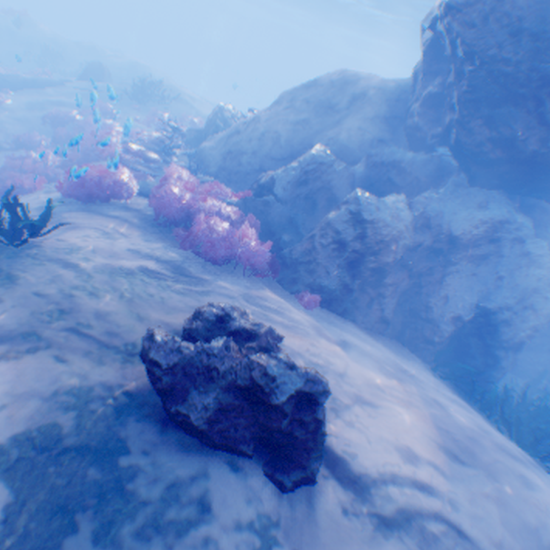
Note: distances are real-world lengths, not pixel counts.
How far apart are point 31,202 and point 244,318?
26.6 ft

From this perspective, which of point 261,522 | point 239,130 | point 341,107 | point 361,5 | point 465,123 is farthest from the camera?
point 361,5

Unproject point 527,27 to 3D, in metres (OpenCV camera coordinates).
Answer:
(4.41, -4.37, 8.90)

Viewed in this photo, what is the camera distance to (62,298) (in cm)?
610

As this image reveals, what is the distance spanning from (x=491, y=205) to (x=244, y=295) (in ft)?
19.8

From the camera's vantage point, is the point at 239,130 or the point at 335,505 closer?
the point at 335,505

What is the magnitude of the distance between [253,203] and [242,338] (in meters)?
6.00

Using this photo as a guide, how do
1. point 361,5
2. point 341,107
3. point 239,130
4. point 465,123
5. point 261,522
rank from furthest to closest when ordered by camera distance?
point 361,5, point 239,130, point 341,107, point 465,123, point 261,522

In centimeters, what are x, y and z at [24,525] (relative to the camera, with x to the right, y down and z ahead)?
(-199, 197, 385)

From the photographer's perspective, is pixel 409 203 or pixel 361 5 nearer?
pixel 409 203

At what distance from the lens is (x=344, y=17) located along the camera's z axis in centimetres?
4746

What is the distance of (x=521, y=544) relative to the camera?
575cm

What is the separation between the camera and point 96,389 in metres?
4.87

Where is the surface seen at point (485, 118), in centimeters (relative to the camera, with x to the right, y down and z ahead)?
(414, -311, 1003)

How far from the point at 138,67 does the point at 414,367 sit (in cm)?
3153

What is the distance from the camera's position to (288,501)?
4778 mm

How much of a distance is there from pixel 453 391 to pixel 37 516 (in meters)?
8.36

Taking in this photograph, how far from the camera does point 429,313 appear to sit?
10944 mm

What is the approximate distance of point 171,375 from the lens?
4.78 m

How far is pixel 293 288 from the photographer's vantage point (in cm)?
961

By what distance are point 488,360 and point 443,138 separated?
505 centimetres

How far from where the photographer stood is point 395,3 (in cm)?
3444

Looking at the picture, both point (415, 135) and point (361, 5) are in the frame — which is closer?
point (415, 135)
